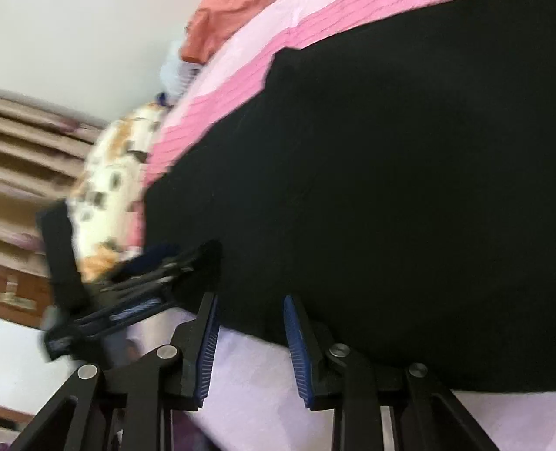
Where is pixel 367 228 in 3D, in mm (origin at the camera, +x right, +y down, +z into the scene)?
(44, 1, 126)

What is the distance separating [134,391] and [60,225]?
15.3cm

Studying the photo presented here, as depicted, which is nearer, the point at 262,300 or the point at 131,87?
the point at 262,300

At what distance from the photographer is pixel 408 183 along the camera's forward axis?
0.11m

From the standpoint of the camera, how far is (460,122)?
96mm

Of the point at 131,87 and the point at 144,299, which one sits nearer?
the point at 144,299

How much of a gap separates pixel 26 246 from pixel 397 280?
49.85 inches

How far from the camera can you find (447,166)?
0.328 feet

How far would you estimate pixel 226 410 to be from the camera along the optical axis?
161mm

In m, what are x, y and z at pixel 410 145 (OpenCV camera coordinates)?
(0.065, -0.039, 0.115)

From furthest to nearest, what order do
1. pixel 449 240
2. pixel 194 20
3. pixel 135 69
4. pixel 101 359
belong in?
1. pixel 135 69
2. pixel 194 20
3. pixel 101 359
4. pixel 449 240

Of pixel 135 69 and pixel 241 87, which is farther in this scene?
pixel 135 69

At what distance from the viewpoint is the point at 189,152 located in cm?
28.2

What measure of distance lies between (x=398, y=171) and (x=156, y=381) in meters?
0.13

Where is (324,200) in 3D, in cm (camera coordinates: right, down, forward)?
(2.6, -1.4, 14.9)

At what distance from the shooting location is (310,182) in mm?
159

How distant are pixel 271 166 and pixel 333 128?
5.5 centimetres

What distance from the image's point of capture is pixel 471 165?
0.09 metres

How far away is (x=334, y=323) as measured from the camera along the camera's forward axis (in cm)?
12.7

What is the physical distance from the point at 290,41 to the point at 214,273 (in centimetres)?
26.8

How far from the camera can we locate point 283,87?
0.19m

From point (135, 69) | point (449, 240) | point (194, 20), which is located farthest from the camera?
point (135, 69)

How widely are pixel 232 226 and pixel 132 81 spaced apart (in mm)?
866
